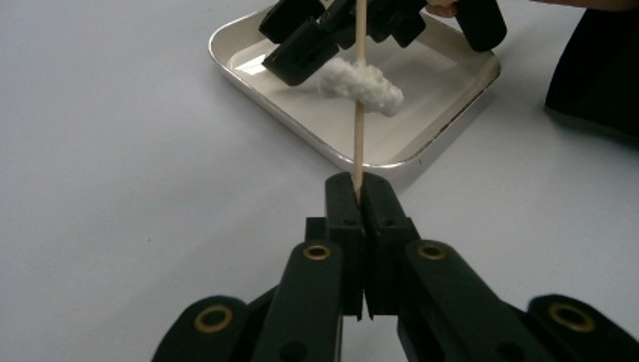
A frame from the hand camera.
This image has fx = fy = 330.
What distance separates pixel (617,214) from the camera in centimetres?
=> Its depth is about 17.3 centimetres.
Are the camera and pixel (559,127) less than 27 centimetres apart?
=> yes
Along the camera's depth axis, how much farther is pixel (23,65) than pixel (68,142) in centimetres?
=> Around 3.0 centimetres deeper.
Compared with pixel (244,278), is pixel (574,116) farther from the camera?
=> yes
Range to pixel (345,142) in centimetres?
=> I'd estimate 18.5 centimetres.
